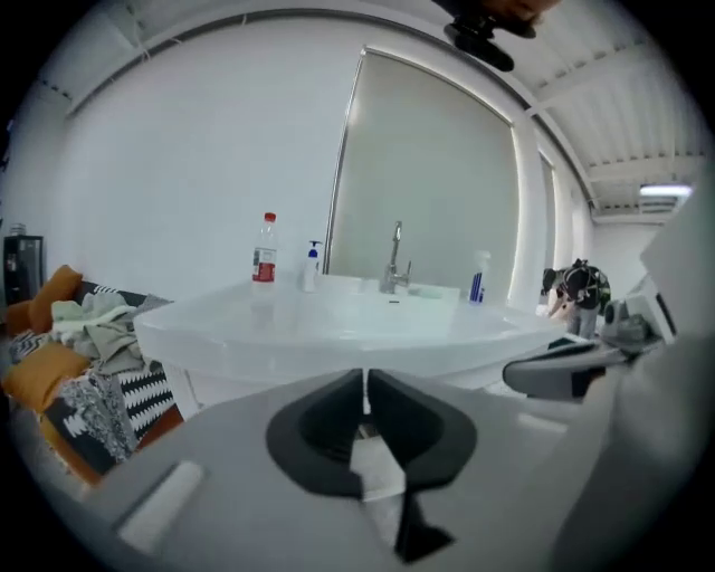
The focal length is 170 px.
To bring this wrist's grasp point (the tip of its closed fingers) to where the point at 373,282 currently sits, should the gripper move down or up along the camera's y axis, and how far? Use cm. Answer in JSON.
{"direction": "up", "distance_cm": 6.8}

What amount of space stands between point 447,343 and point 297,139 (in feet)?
2.741

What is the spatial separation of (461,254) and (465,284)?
0.670 feet

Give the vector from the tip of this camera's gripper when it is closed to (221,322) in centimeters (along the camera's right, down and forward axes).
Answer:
(-17.8, -0.8, 6.0)

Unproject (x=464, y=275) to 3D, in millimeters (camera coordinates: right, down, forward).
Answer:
(679, -69, 1000)

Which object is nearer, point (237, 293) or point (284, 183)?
point (237, 293)

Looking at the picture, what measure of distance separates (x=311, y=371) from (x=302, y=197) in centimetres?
62.1

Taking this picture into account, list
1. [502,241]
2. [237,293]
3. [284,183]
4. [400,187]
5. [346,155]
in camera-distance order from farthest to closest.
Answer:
1. [502,241]
2. [400,187]
3. [346,155]
4. [284,183]
5. [237,293]

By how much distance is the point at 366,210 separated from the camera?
80.5cm

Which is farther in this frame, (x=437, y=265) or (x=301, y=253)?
(x=437, y=265)

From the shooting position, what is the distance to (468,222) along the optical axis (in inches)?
37.34

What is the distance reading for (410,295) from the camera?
2.144 ft

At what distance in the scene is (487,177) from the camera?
93.8 centimetres

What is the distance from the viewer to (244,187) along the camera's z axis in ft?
1.697

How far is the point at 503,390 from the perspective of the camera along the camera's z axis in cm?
30.1

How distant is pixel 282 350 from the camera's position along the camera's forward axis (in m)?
0.148

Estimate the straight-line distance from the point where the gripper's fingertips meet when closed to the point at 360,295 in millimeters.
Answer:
440

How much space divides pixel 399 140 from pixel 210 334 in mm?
1151

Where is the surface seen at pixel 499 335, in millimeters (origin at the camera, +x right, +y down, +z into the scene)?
(230, 83, 225)

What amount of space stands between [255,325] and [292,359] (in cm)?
7.3

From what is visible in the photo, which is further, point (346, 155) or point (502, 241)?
point (502, 241)

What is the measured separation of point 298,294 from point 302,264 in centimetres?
21.1

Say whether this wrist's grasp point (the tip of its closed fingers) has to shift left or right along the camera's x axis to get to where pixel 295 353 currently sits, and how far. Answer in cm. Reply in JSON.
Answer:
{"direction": "left", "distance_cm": 7.1}

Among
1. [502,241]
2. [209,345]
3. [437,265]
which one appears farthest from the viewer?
[502,241]

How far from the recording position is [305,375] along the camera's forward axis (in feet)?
0.515

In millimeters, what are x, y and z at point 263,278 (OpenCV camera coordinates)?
(-267, -19, 423)

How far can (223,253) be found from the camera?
0.538 m
